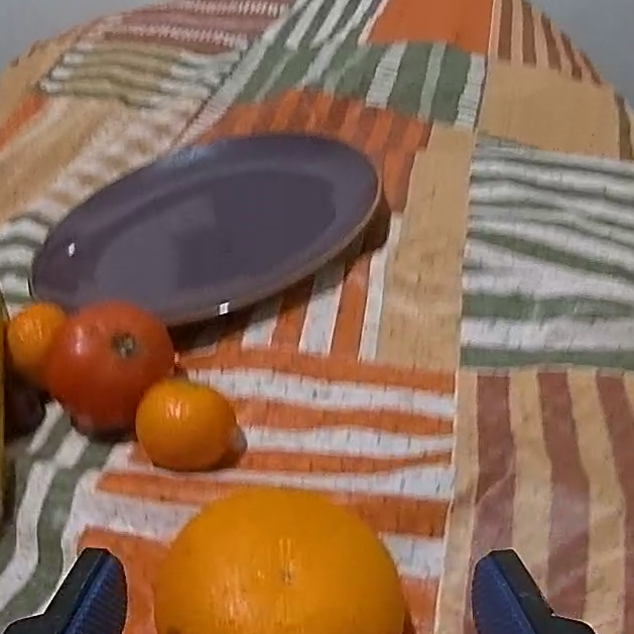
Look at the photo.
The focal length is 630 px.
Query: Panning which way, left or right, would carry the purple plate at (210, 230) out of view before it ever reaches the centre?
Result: right
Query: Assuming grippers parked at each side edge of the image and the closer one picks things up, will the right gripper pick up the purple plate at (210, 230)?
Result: no
